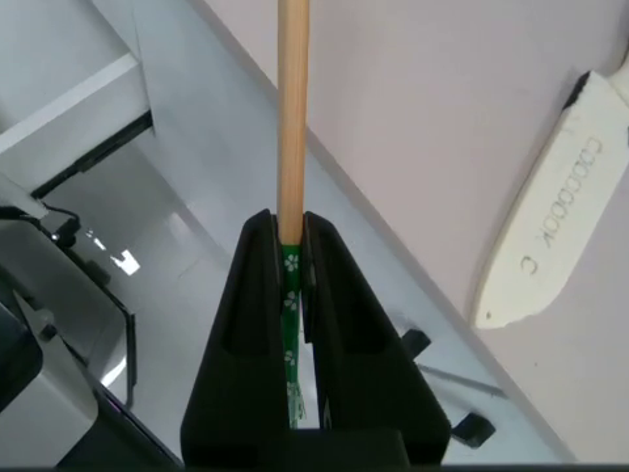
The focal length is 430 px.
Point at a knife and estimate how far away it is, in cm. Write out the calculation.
Position in the image: (569, 209)
Endpoints: (544, 146), (617, 184)
Size in the image = √((617 − 544)² + (184 − 146)²) = 82 px
Physical size ≈ 3.9 cm
Distance from the camera = focal length × physical size / size in the image = 430 × 3.9 / 82 = 20.5 cm
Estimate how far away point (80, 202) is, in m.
0.929
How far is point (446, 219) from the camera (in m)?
0.207
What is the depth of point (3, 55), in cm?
58.7
